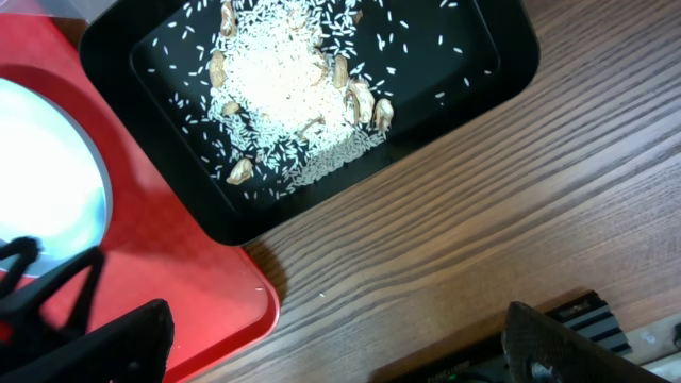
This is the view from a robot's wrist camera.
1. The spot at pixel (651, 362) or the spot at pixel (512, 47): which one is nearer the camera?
the spot at pixel (512, 47)
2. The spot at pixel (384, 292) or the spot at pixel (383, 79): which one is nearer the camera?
the spot at pixel (383, 79)
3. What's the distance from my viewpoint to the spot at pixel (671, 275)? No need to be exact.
297 millimetres
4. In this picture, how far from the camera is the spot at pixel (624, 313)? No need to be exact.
313 millimetres
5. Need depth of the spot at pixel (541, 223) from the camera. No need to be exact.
292 millimetres
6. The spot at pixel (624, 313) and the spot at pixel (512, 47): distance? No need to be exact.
266 millimetres
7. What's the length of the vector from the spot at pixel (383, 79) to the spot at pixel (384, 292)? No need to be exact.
193 millimetres
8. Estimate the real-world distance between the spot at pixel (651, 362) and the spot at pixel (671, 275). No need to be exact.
95 millimetres
